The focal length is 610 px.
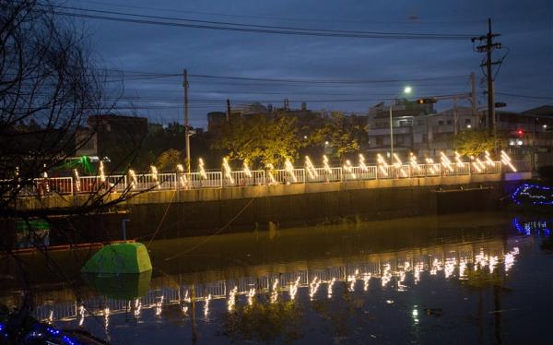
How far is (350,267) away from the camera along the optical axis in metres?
19.4

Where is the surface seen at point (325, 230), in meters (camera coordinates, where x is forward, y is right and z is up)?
(31.08, 2.49, -2.91)

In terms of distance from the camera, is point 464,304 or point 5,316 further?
point 464,304

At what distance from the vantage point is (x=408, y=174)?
36375mm

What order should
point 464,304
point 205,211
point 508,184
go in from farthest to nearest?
point 508,184 → point 205,211 → point 464,304

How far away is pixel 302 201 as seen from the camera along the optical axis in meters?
32.4

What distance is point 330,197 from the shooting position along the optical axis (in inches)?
1313

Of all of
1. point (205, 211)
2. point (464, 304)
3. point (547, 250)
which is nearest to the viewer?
point (464, 304)

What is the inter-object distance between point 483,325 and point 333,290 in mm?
4586

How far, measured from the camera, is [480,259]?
2012 centimetres

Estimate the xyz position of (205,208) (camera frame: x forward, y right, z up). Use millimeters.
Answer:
(29422, -3419, -1743)

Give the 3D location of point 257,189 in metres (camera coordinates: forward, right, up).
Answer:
(30.72, -0.94, -0.85)

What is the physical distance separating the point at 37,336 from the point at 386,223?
27.3 metres

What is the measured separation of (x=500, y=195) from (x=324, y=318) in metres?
30.0

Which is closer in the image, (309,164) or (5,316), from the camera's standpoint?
(5,316)

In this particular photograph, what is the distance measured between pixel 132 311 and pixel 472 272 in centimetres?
968

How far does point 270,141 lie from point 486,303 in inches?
878

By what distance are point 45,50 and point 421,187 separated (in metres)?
32.9

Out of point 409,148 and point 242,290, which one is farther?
point 409,148

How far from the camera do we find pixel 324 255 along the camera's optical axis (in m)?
22.0

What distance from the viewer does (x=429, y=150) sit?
243 ft

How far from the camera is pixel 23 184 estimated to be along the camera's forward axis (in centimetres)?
558

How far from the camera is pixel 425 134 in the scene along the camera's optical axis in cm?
7662
